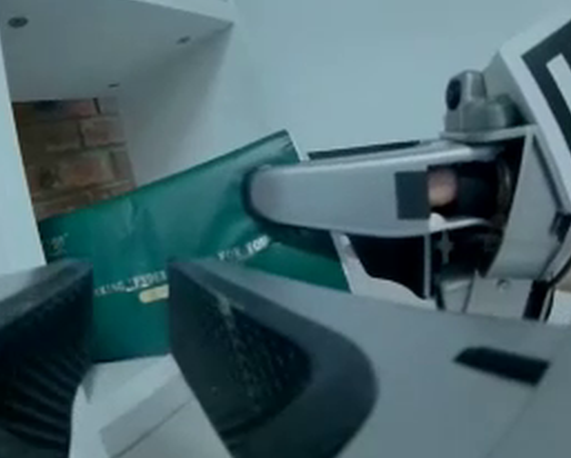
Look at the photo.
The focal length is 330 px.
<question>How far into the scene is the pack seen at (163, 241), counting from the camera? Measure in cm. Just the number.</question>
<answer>17</answer>
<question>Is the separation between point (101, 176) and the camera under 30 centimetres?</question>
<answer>no</answer>
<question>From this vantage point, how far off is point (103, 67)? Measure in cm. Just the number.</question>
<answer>28</answer>
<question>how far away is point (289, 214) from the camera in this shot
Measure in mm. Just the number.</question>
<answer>158</answer>
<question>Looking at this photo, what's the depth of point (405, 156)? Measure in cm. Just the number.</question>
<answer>14</answer>
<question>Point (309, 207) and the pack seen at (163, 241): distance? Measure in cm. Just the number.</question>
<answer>7</answer>
